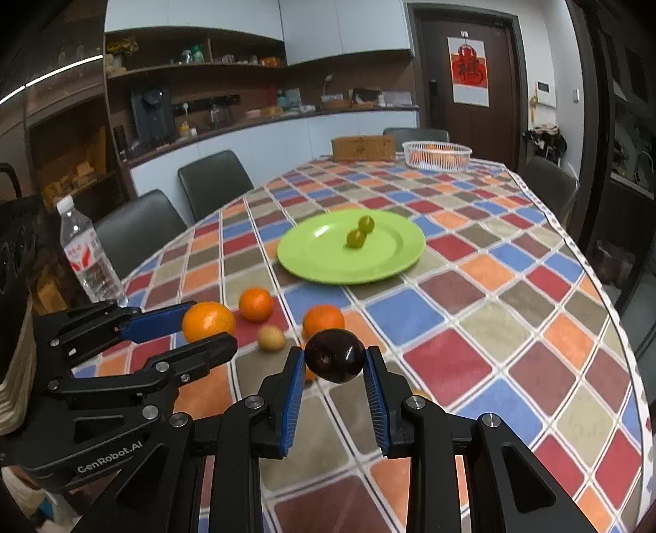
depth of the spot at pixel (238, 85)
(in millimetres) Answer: 1613
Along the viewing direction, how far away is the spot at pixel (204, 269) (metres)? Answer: 0.402
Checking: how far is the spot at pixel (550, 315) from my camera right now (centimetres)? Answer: 21.7
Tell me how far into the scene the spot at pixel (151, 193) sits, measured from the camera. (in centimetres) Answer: 79.0
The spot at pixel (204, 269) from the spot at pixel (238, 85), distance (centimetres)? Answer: 198.0
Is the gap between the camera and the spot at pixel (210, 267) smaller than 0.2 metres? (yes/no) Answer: no
